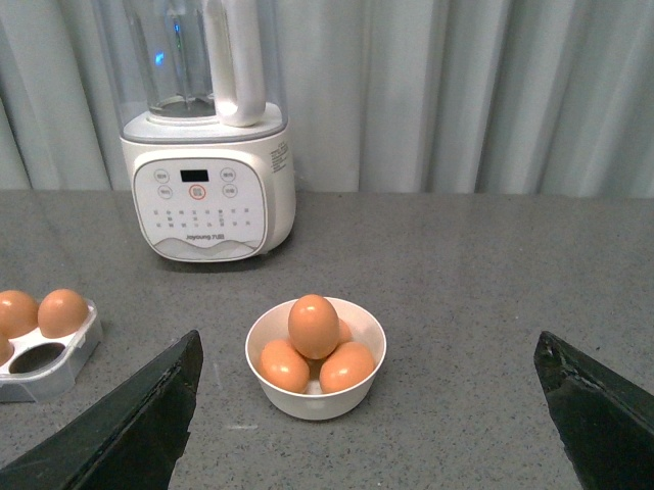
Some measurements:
In this camera frame, is the bowl near (312,405) above or below where the gripper is pointing, i.e. should it move up or down? Format: JSON
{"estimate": "down"}
whats the distance gripper tips -> the top egg near (314,329)
Use inches. Round it. Format: JSON
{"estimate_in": 9}
What is the remaining forward travel for the fingers to reach the bowl near (312,405) in inches? Round it. Format: JSON
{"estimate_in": 5}
